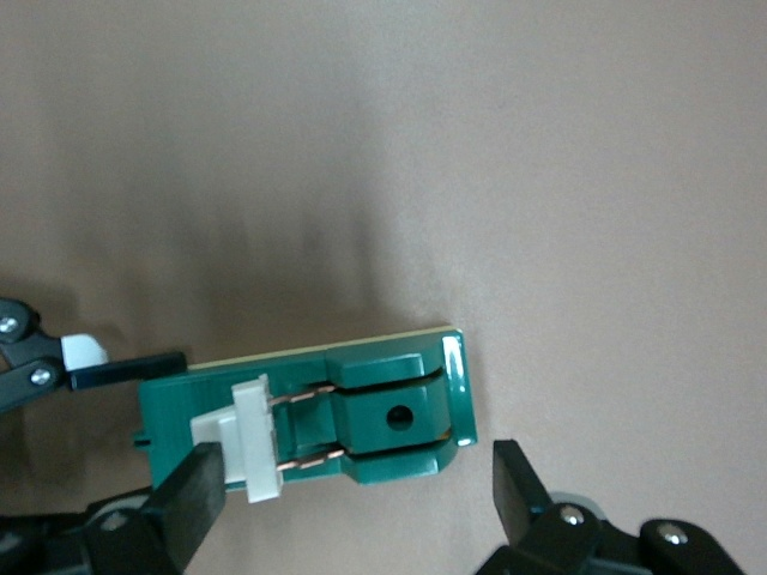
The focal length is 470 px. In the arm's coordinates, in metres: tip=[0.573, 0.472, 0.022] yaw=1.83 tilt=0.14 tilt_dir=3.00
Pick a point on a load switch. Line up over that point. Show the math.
Load switch: pixel (342, 418)
Going straight down, the gripper lands at: (356, 457)
Gap right in the image ≈ -0.004 m
Gap up in the image ≈ 0.017 m
Image right, in the arm's axes = (cos(yaw), sin(yaw)) = (cos(1.83), sin(1.83)) = (-0.256, 0.967)
Image up, in the arm's axes = (-sin(yaw), cos(yaw)) = (-0.967, -0.256)
Move = gap right * image right + gap up * image up = -0.004 * (-0.256, 0.967) + 0.017 * (-0.967, -0.256) = (-0.015, -0.008) m
Goal = tip + move = (0.573, 0.472) + (-0.015, -0.008) = (0.558, 0.464) m
Length of the move = sqrt((-0.015)^2 + (-0.008)^2) = 0.017 m
Lined up before the move (within 0.02 m)? 0.017 < 0.02, so yes
